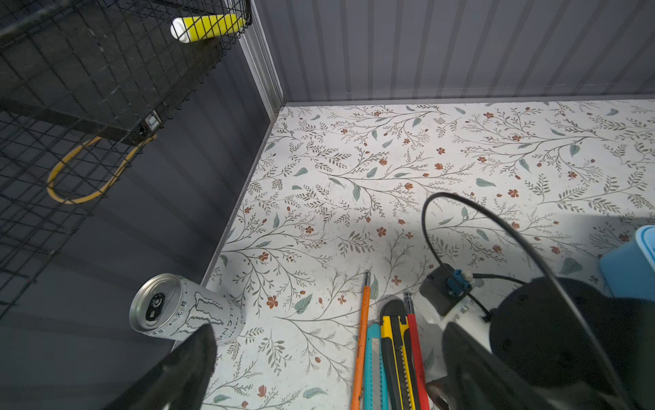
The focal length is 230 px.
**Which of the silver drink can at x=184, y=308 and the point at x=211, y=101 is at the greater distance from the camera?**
point at x=211, y=101

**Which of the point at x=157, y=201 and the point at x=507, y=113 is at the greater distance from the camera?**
point at x=507, y=113

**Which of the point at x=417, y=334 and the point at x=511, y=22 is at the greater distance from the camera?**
point at x=511, y=22

